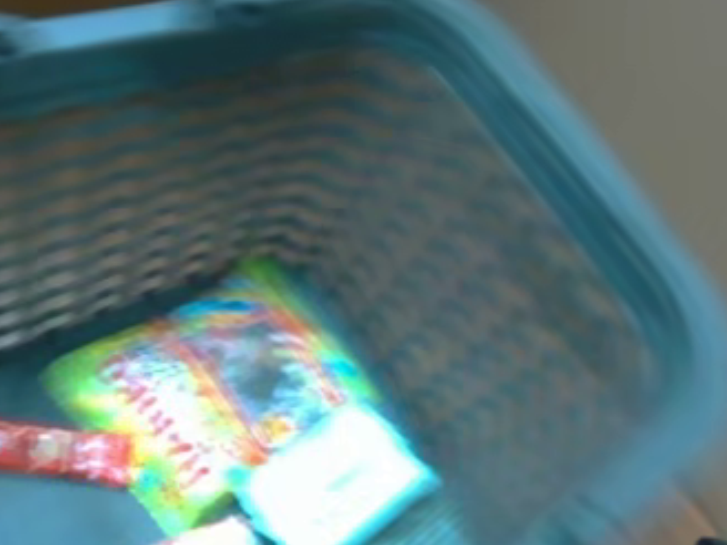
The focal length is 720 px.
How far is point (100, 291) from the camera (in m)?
0.466
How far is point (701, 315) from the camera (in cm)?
35.9
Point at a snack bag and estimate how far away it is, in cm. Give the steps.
Location: (220, 377)
Edges: (162, 321), (263, 462)
Size in pixels = √((263 − 162)² + (462 − 321)²) = 173 px
Actual size ≈ 12.0 cm
Depth = focal length × actual size ÷ size in pixels = 720 × 12.0 ÷ 173 = 49.9 cm
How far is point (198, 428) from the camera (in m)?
0.470
